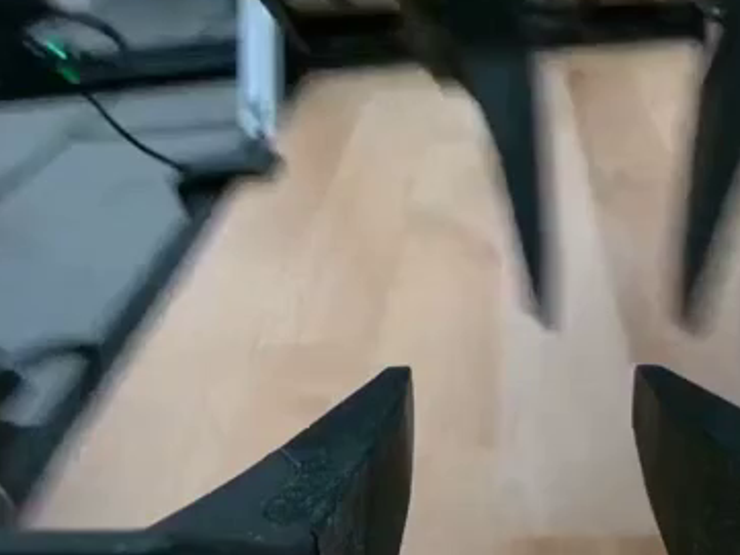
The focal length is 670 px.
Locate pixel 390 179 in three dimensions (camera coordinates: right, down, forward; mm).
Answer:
(13, -54, 367)

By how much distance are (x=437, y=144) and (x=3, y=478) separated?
0.267 m

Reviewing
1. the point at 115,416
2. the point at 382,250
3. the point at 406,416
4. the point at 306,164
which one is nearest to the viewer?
the point at 406,416

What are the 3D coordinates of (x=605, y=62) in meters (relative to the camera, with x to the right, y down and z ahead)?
(0.169, -0.155, 0.457)

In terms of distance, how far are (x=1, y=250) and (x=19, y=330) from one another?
0.480 metres

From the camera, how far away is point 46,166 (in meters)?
2.596

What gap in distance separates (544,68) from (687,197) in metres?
0.370

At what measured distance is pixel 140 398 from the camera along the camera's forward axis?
10.08 inches

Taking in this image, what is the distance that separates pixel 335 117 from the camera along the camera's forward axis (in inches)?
17.93

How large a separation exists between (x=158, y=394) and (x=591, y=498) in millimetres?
158

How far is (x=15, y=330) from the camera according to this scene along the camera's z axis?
173.7cm

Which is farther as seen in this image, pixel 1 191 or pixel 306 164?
pixel 1 191

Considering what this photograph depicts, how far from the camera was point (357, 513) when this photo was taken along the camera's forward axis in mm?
71

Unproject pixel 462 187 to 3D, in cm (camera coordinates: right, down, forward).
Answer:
(4.9, -4.7, 34.4)

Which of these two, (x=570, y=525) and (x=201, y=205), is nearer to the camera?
(x=570, y=525)

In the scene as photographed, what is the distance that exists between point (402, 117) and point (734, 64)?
0.324 m

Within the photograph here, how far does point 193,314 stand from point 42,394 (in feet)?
0.203

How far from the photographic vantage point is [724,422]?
0.251ft

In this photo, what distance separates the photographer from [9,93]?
584 millimetres

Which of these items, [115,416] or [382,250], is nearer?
[115,416]

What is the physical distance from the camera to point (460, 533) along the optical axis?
0.598 feet

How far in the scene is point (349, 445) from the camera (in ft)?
0.251

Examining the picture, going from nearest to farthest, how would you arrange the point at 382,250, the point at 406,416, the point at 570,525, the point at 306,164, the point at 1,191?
the point at 406,416, the point at 570,525, the point at 382,250, the point at 306,164, the point at 1,191
